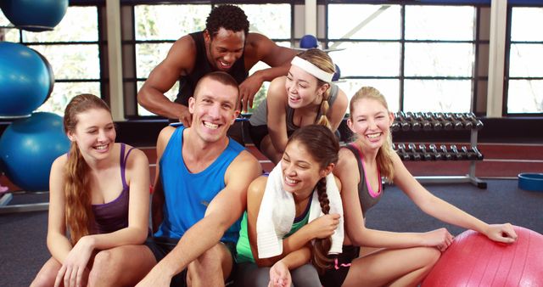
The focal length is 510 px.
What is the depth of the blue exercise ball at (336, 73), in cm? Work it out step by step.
Opposite edges: (336, 64), (333, 81)
True size ≈ 19.2 cm
Size in pixels = √((336 - 333)² + (81 - 64)²) = 17 px
Depth = focal length · true size / size in pixels = 510 · 19.2 / 17 = 576.0 cm
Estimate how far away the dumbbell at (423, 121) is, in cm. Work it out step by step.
Opposite edges: (419, 112), (427, 130)
True size ≈ 20.1 cm
Size in pixels = √((427 - 419)² + (130 - 112)²) = 20 px
Depth = focal length · true size / size in pixels = 510 · 20.1 / 20 = 512.5 cm
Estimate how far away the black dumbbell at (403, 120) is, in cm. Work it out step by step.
Opposite edges: (400, 111), (406, 130)
True size ≈ 20.7 cm
Size in pixels = √((406 - 400)² + (130 - 111)²) = 20 px
Depth = focal length · true size / size in pixels = 510 · 20.7 / 20 = 527.9 cm
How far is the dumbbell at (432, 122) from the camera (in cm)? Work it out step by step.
Opposite edges: (424, 122), (442, 122)
True size ≈ 19.0 cm
Size in pixels = 442 - 424 = 18 px
Depth = focal length · true size / size in pixels = 510 · 19.0 / 18 = 538.3 cm
